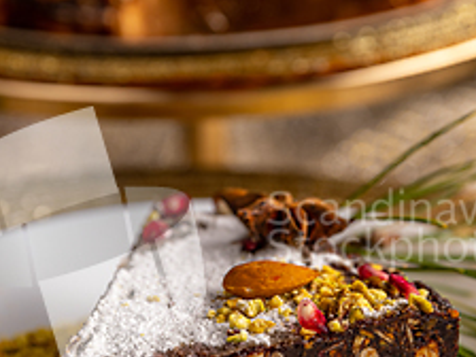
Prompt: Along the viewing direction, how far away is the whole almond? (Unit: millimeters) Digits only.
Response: 403

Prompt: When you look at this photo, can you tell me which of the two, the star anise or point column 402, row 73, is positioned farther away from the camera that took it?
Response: point column 402, row 73

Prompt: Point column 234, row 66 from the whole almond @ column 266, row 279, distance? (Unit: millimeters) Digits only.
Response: 141

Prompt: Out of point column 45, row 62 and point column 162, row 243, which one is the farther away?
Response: point column 45, row 62

